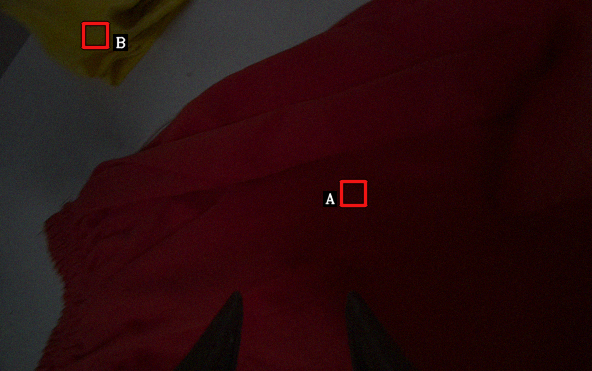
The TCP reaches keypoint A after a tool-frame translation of 4.5cm right, 1.0cm up and 7.4cm forward.
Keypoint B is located 34.9cm from the end effector's fingertips.
